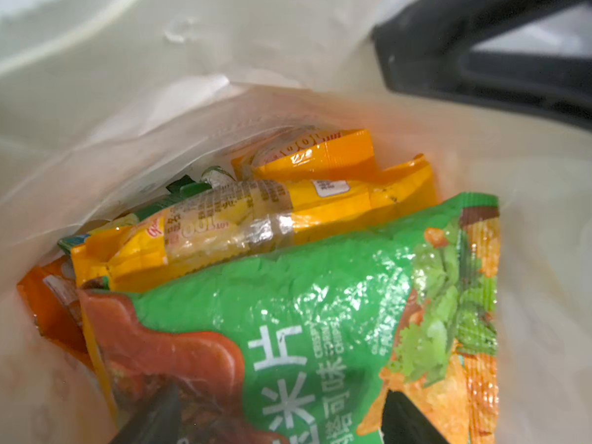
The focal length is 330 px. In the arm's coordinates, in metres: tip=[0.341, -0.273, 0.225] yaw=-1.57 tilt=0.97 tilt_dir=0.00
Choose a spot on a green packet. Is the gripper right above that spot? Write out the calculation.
Green packet: pixel (284, 337)
Spot straight below the gripper: (277, 403)
Gap right in the image ≈ 0.002 m
Gap up in the image ≈ 0.017 m
Image right, in the arm's axes = (cos(yaw), sin(yaw)) = (cos(-1.57), sin(-1.57)) = (0.001, -1.000)
Image up, in the arm's axes = (-sin(yaw), cos(yaw)) = (1.000, 0.001)
Move = gap right × image right + gap up × image up = 0.002 × (0.001, -1.000) + 0.017 × (1.000, 0.001) = (0.017, -0.002) m
New position = tip + move = (0.341, -0.273) + (0.017, -0.002) = (0.358, -0.275) m
Distance to move = √(0.017² + (-0.002)²) = 0.017 m
Lined up (within 0.02 m)? 0.017 < 0.02, so yes
